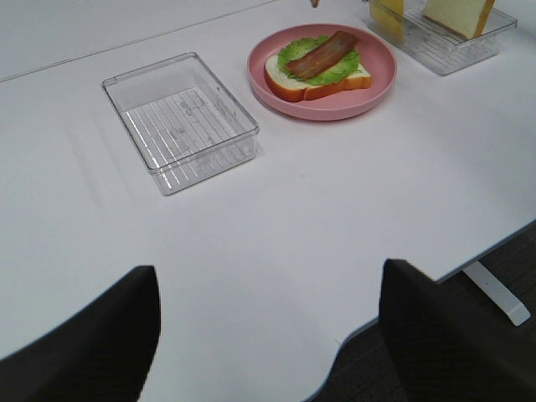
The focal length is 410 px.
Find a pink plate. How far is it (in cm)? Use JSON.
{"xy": [347, 104], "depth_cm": 56.4}
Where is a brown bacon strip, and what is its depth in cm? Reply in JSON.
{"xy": [337, 46], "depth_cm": 59.9}
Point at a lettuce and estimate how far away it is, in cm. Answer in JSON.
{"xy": [296, 49], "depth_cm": 61.1}
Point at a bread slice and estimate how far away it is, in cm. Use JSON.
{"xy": [291, 90], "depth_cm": 55.7}
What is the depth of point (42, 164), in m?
0.507
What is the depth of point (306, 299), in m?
0.383
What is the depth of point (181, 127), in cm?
54.6
